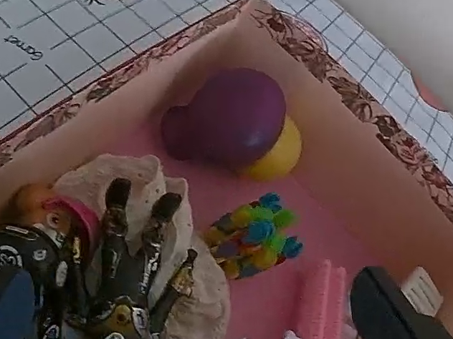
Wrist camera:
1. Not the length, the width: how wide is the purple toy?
48 millimeters
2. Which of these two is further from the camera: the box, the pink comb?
the box
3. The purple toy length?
70 millimeters
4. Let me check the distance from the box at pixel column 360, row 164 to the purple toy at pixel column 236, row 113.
85 millimeters
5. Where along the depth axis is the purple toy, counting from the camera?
225 millimeters
